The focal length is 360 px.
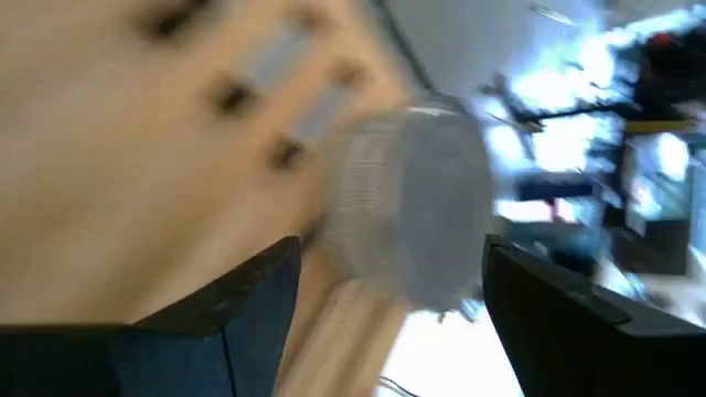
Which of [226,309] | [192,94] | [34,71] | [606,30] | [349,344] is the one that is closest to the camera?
[226,309]

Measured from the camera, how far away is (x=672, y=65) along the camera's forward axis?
1561mm

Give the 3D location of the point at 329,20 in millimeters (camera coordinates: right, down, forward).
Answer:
(-22, -174, 352)

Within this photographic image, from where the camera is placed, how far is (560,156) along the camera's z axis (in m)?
2.931

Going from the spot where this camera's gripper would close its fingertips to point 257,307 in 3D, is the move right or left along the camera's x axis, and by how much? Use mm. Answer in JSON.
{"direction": "left", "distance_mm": 30}

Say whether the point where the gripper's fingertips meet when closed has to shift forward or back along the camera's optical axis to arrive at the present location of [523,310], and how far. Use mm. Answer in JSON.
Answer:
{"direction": "back", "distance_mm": 28}

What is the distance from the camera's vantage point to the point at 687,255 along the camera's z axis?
1.401 metres

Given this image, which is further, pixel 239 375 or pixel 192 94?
pixel 192 94

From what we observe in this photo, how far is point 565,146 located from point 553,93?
1.476ft

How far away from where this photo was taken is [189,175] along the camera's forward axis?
264mm

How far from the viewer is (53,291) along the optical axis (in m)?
0.212

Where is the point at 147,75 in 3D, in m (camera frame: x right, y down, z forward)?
(-0.142, -0.084, 0.247)

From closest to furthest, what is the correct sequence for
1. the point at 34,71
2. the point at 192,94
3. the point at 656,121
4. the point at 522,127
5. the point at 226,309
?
the point at 226,309 → the point at 34,71 → the point at 192,94 → the point at 656,121 → the point at 522,127

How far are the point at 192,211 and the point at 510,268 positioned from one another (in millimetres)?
238

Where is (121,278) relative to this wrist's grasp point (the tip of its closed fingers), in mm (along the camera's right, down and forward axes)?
(-162, 35, 125)

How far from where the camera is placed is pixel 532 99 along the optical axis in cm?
261.6

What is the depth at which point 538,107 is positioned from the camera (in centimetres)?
268.9

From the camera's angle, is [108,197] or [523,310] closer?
[523,310]

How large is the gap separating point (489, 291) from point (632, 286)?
5.794ft

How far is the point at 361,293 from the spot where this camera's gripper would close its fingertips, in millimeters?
277

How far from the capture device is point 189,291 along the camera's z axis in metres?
0.263

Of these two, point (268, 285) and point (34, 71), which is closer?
point (268, 285)

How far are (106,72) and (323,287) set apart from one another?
241 mm

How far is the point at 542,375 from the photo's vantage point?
7.6cm

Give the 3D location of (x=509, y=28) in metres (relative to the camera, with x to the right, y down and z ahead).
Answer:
(1.052, -1.125, 2.376)

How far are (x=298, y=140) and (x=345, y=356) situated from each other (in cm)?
21.9

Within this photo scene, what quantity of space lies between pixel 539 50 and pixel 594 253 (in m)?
1.997
